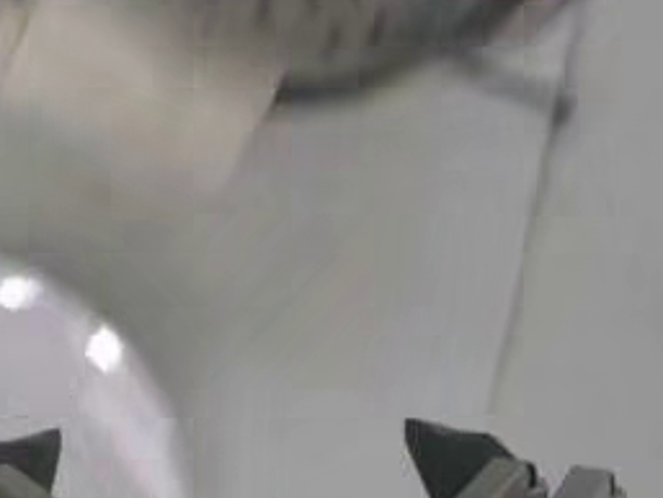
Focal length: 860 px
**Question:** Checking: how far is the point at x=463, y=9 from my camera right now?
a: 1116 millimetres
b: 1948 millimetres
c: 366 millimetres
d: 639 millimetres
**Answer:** c

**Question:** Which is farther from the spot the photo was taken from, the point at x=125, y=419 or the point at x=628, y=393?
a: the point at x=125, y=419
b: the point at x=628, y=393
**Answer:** b

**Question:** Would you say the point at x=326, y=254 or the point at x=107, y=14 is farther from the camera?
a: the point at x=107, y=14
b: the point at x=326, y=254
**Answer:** b

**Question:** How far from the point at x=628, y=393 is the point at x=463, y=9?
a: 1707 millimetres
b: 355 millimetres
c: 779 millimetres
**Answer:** b

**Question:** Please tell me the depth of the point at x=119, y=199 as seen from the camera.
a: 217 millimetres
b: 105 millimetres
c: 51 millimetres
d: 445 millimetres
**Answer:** d

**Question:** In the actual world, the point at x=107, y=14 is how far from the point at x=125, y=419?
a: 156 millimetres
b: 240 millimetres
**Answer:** b

